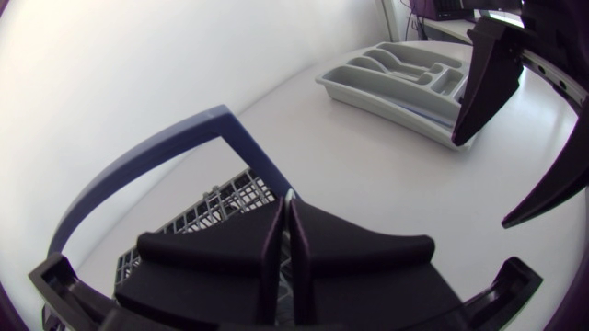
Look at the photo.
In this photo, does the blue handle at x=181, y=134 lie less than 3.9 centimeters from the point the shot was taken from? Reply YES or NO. NO.
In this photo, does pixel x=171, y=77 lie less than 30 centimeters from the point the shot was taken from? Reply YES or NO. NO.
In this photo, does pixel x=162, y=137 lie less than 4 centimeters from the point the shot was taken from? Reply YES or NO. NO.
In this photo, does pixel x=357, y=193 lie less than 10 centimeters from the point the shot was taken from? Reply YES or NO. NO.
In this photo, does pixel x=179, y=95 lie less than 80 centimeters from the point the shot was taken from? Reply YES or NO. YES.
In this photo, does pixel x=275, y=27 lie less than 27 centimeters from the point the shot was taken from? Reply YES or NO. NO.
